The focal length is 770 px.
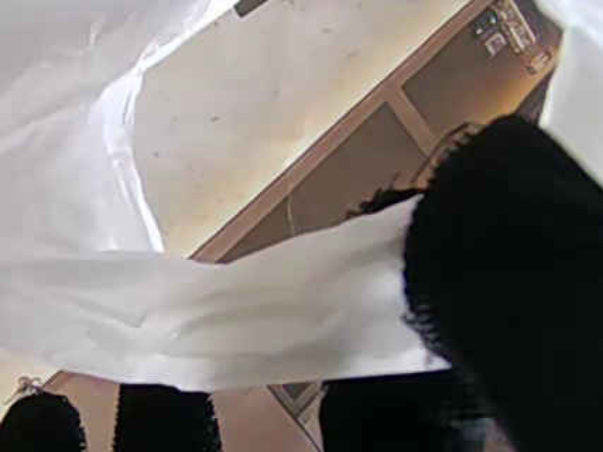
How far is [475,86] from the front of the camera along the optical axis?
940 millimetres

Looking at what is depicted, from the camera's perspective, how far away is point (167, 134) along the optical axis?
62.2 cm

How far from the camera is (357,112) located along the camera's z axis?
0.786 meters

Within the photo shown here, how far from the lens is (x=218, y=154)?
0.652 meters

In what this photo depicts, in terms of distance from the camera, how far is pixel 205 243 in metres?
0.614

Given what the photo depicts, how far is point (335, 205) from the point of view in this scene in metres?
0.723

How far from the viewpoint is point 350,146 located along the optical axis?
2.507 ft

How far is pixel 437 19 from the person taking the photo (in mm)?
923
